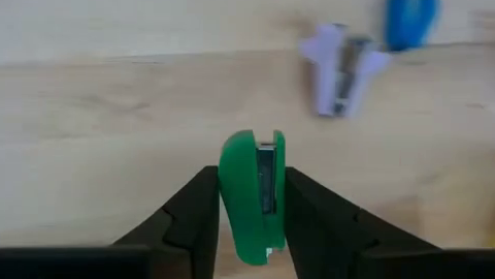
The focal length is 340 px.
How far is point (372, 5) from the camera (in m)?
0.221
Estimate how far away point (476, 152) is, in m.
0.231
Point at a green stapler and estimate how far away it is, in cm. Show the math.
Location: (253, 195)
Edges: (251, 130), (251, 265)
Size in pixels = 265 − 130 = 135 px
Actual size ≈ 4.1 cm
Distance = focal length × actual size ÷ size in pixels = 340 × 4.1 ÷ 135 = 10.3 cm
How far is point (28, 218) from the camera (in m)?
0.175
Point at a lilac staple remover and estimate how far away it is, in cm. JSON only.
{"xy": [340, 68], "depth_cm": 20.3}
